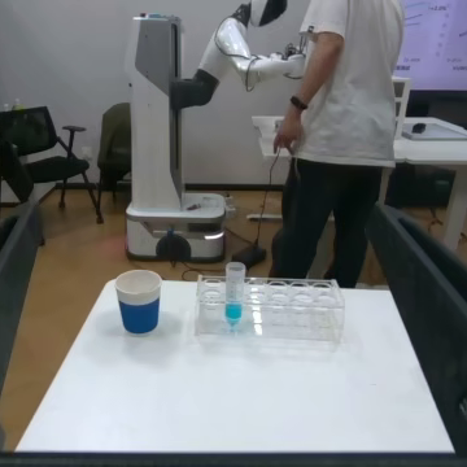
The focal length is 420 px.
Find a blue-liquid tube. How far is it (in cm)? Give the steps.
Pixel: (235, 270)
Edges: (234, 326), (236, 262)
Size in pixels = sqrt((236 - 234)^2 + (326 - 262)^2) = 64 px
Actual size: about 10.6 cm
Distance = focal length * actual size / size in pixels = 420 * 10.6 / 64 = 69.6 cm
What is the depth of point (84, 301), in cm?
209.8
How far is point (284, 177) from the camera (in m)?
3.718
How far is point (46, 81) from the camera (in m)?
3.480
